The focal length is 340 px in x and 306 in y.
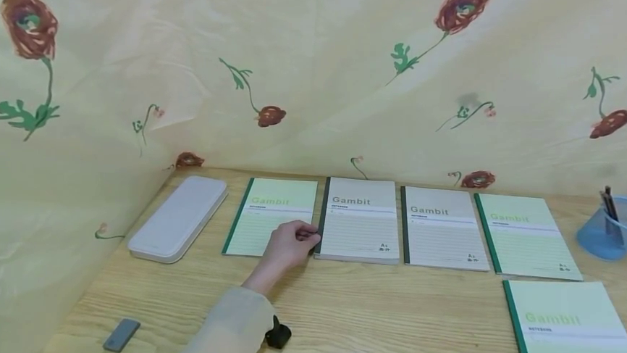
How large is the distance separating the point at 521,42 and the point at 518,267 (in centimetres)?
40.2

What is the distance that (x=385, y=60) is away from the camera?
53.8 cm

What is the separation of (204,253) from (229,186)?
180 millimetres

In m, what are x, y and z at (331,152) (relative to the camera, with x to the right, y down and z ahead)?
(0.038, -0.054, 0.707)

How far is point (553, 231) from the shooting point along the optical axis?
0.608 metres

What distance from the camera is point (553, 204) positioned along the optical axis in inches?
26.22

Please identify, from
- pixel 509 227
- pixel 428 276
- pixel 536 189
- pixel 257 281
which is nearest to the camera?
pixel 257 281

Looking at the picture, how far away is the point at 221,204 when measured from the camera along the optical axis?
2.285 ft

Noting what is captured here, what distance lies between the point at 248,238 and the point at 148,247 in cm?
16.6

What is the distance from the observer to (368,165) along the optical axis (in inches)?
28.32

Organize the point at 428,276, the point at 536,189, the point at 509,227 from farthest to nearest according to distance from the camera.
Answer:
1. the point at 536,189
2. the point at 509,227
3. the point at 428,276

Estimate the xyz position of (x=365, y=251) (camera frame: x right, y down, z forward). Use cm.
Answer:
(9.1, 14.4, 58.8)

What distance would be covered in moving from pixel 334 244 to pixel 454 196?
29.1 centimetres

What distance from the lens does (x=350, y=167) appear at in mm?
736

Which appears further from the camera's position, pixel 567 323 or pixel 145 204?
pixel 145 204

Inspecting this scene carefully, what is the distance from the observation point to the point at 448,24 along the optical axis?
19.02 inches

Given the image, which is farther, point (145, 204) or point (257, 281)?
point (145, 204)

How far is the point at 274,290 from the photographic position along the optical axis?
0.558 meters

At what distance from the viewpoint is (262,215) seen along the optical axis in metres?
0.678

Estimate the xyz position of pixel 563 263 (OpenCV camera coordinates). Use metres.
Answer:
(0.433, 0.168, 0.554)

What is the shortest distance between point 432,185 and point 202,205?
47.3cm

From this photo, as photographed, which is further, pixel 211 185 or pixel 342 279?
pixel 211 185

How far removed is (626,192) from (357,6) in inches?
26.69
